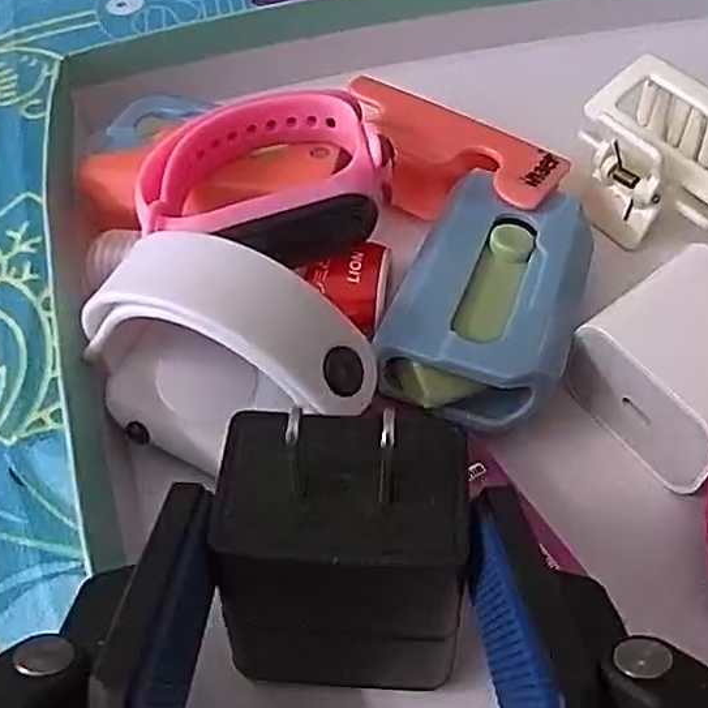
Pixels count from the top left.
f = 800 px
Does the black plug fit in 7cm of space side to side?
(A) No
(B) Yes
(B)

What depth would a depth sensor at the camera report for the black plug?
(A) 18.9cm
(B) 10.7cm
(B)

